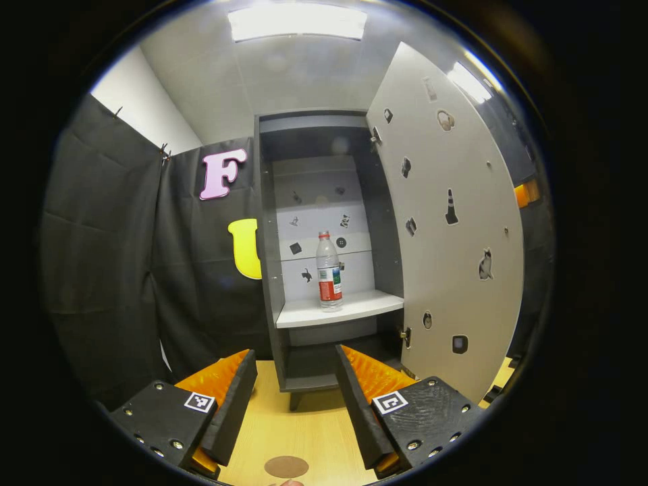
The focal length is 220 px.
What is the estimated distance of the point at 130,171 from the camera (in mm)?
978

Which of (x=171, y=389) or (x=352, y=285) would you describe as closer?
(x=171, y=389)

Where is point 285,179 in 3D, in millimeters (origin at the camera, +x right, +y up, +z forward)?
(-145, 284, 804)

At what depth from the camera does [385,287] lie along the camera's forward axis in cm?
67.5

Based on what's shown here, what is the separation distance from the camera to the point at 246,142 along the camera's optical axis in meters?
1.172

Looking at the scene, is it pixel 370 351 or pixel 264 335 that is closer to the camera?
pixel 370 351

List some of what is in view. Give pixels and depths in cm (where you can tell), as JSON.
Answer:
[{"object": "round brown coaster", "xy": [286, 466]}, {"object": "clear bottle", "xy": [329, 271]}, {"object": "grey cabinet", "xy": [267, 270], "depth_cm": 48.9}, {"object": "cabinet door", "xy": [451, 236]}]

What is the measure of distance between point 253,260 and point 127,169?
1252 millimetres

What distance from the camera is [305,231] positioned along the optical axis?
0.796 meters

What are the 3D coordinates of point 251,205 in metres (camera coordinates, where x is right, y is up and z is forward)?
(-0.387, 0.232, 1.093)

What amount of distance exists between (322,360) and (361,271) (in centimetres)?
39.6

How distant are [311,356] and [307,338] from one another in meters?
0.107

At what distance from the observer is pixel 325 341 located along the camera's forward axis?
76.9cm

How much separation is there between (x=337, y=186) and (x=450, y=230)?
580mm

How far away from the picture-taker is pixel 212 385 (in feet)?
0.289

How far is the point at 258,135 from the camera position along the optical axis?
0.531 m

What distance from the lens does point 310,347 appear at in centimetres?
73.9

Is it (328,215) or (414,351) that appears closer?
(414,351)
